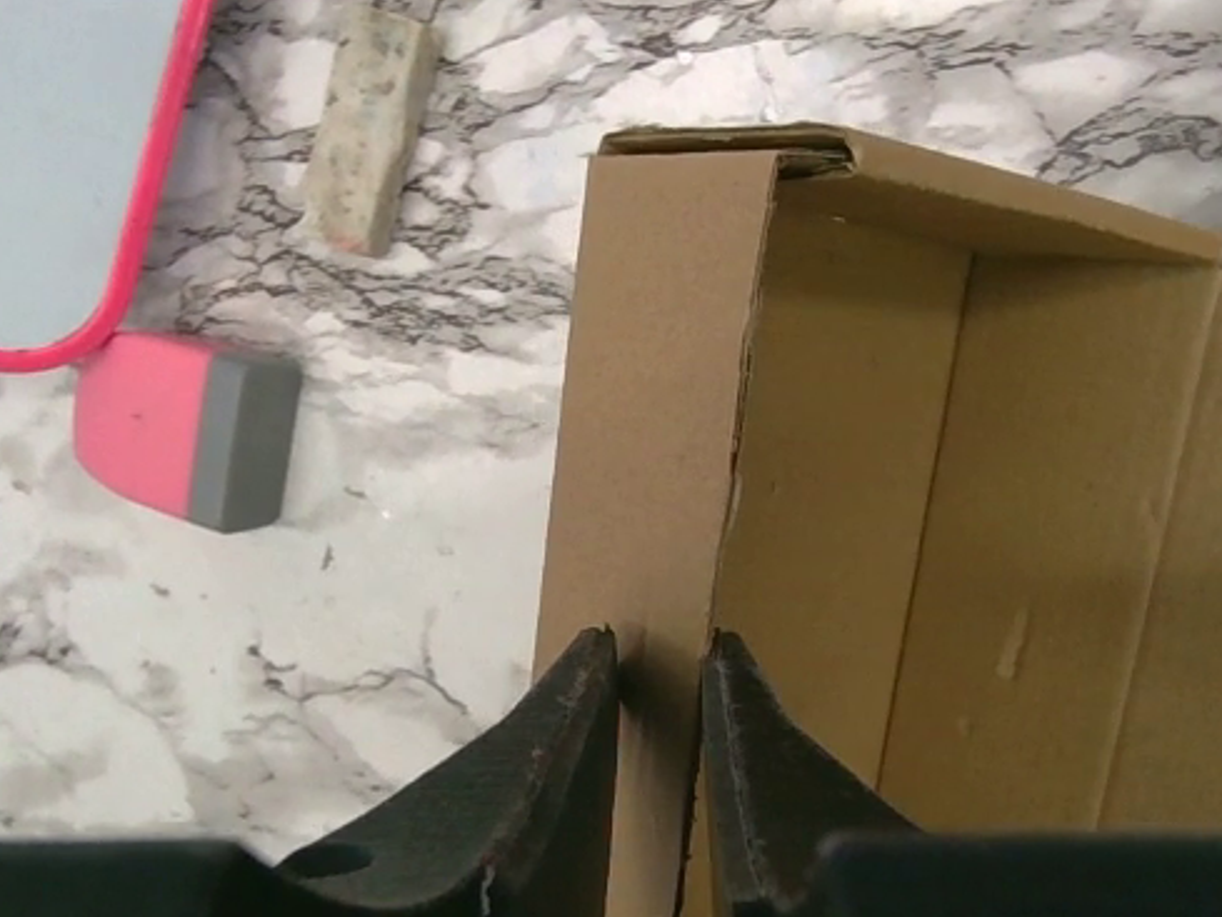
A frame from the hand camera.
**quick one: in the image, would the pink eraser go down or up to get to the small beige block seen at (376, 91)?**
up

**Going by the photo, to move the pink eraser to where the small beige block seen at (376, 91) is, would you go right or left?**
right

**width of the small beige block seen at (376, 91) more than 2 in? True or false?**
false

